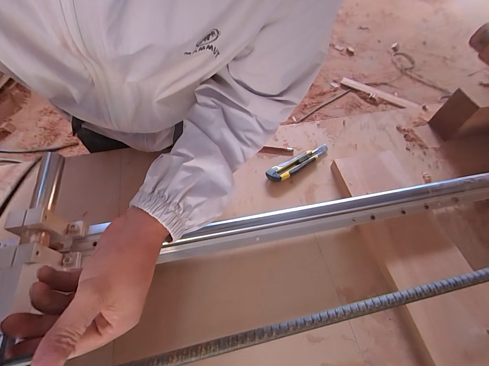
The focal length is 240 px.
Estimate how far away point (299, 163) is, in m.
0.565
